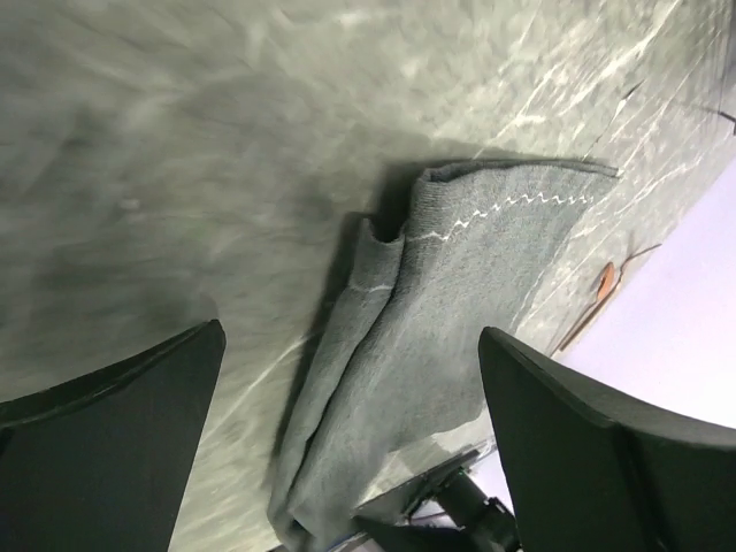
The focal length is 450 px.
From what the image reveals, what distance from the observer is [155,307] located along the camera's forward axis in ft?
0.455

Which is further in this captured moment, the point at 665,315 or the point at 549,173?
the point at 665,315

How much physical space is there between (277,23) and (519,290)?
283mm

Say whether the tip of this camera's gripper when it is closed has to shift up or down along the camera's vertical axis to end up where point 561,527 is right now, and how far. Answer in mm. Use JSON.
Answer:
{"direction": "down", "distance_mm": 29}

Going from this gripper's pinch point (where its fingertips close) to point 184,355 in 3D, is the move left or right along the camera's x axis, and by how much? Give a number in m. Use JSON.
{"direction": "left", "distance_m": 0.042}

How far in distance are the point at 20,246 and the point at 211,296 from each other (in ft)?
0.188

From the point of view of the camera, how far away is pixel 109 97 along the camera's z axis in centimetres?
9.6

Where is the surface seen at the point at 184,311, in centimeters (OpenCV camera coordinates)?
(-6.0, 1.1, 14.8)

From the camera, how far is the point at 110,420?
8.6 centimetres

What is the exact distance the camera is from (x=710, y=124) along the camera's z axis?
468 mm

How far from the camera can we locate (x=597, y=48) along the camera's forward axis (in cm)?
22.0

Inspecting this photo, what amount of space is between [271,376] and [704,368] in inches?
32.73

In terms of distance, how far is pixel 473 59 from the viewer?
0.541 feet

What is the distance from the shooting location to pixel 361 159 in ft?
0.521

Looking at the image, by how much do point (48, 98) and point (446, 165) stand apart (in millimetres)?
145

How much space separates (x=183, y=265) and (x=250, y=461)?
0.492 feet

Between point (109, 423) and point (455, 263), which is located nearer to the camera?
point (109, 423)

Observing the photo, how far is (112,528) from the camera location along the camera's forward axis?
8.7 centimetres

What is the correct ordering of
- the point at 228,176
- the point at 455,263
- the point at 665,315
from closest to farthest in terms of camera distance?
1. the point at 228,176
2. the point at 455,263
3. the point at 665,315

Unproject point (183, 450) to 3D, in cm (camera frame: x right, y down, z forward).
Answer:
(-4.9, 4.6, 11.9)

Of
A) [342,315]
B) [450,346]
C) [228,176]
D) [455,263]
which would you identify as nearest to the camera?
[228,176]

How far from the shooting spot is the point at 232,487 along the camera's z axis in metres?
0.250

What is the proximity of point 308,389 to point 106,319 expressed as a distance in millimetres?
108

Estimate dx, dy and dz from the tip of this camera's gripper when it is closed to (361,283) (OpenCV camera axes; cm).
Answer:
(0.4, -1.6, 3.2)

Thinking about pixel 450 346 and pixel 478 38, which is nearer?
pixel 478 38

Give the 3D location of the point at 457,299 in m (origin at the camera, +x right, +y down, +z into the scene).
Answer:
(0.055, 0.013, 0.274)

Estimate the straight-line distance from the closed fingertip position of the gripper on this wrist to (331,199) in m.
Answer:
0.048
